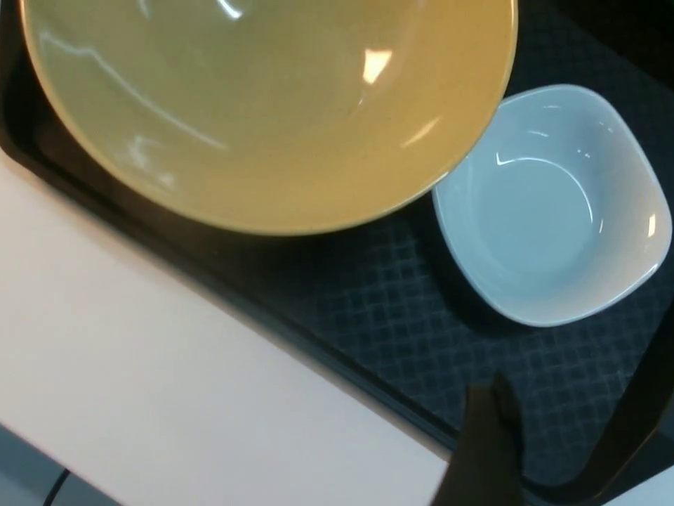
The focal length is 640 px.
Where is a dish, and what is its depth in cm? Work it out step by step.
Location: (553, 213)
Edge pixels: (456, 260), (643, 153)
Apparent size = √((643 - 456)² + (260 - 153)²) = 215 px
True size ≈ 13.1 cm
Depth = focal length · true size / apparent size = 640 · 13.1 / 215 = 39.0 cm
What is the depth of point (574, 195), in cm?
39.0
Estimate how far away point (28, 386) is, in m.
0.330
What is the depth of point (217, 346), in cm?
34.6
